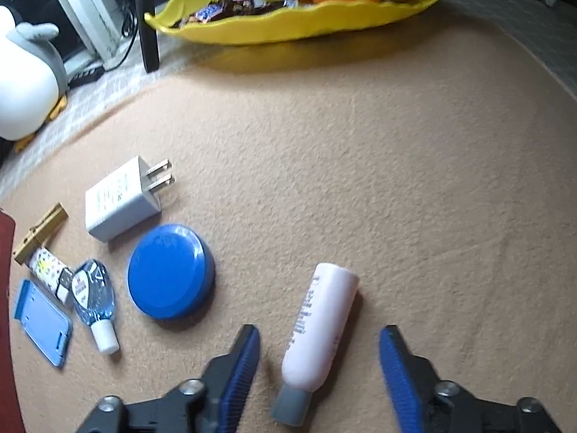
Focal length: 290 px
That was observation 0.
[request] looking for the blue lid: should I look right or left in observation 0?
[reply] Left
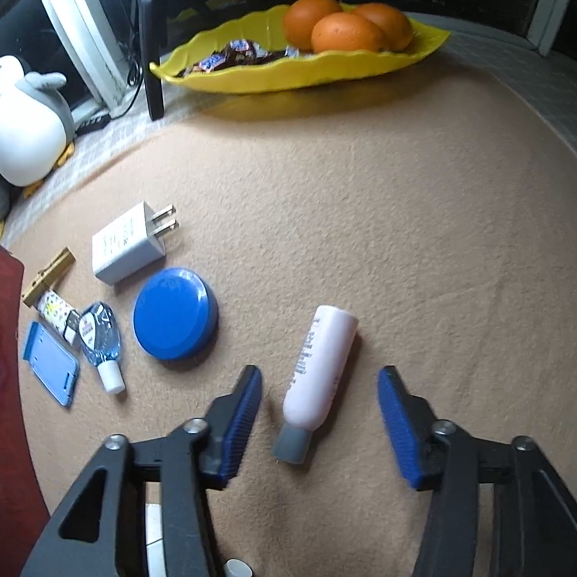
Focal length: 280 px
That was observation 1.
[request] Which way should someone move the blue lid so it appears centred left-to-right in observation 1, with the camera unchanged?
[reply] Right
